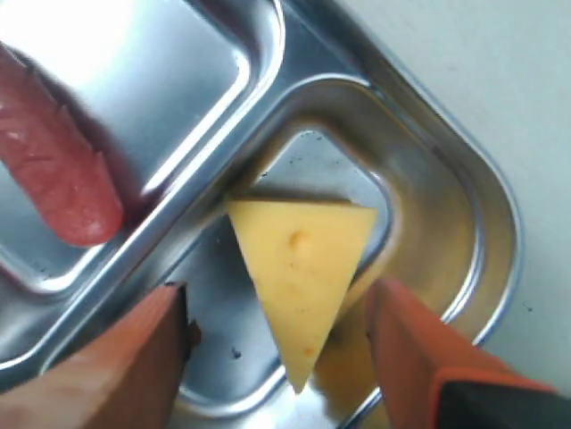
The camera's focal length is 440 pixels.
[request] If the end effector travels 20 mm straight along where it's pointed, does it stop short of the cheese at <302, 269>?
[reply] Yes.
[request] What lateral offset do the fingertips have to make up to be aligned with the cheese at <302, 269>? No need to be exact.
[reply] 7 mm right.
